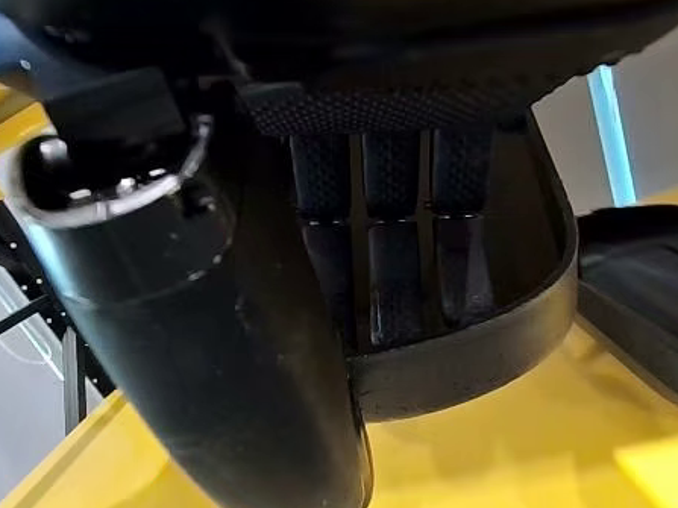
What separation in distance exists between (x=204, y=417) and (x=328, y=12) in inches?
2.24

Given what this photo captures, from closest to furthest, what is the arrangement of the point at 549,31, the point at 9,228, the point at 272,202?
the point at 549,31 < the point at 272,202 < the point at 9,228

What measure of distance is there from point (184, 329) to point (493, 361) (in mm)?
62

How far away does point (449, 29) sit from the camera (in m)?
0.047

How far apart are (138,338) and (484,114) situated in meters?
0.056

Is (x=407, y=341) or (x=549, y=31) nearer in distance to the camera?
(x=549, y=31)

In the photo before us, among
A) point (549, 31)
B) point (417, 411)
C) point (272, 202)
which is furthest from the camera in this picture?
point (417, 411)

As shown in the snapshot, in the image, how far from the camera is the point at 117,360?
0.066m

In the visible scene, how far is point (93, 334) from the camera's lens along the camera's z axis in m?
0.065

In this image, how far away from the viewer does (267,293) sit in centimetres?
6.9

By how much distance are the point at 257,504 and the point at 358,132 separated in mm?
67

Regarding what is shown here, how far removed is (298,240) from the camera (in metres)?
0.075

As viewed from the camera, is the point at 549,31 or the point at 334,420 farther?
the point at 334,420

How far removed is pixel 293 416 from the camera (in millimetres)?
74

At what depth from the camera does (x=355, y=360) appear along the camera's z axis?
0.305 ft

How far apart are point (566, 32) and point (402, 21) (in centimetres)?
1.6

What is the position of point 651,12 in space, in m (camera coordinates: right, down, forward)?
(0.032, -0.024, 0.049)

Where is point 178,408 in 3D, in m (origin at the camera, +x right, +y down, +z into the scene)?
(-0.025, 0.024, 0.068)

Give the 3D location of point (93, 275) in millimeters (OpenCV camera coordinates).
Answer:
(-31, 3, 58)

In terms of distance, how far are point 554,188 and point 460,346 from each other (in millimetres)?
63

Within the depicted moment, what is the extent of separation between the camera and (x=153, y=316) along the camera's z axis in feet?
0.200

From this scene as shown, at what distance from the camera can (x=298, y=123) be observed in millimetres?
64
